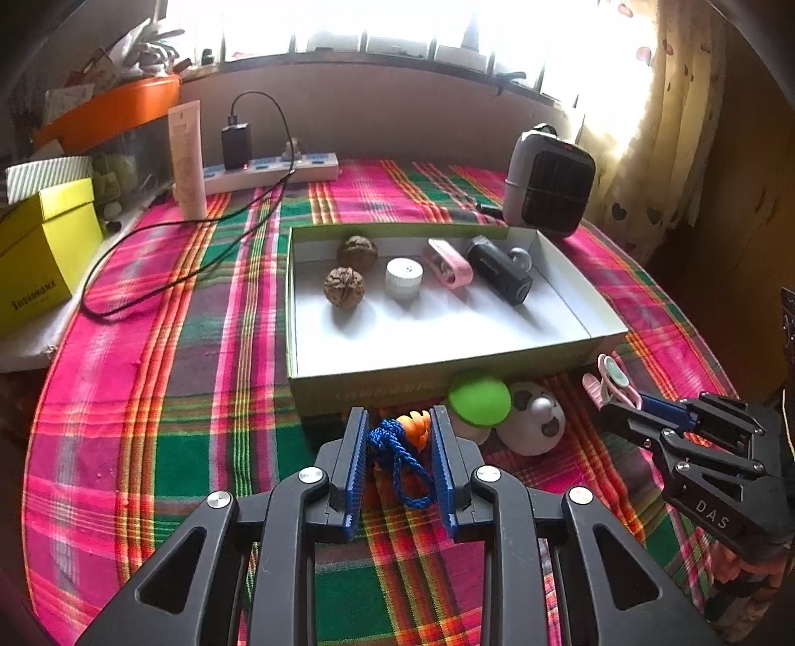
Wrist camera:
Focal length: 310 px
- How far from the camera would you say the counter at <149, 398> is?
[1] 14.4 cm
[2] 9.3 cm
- 1
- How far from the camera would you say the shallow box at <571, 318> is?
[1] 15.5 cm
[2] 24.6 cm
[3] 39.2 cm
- 2
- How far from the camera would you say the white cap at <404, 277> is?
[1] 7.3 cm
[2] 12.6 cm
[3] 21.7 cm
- 3
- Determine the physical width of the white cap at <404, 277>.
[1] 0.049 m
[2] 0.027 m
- 2
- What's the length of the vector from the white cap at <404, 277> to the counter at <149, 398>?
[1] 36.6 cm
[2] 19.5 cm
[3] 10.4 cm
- 2
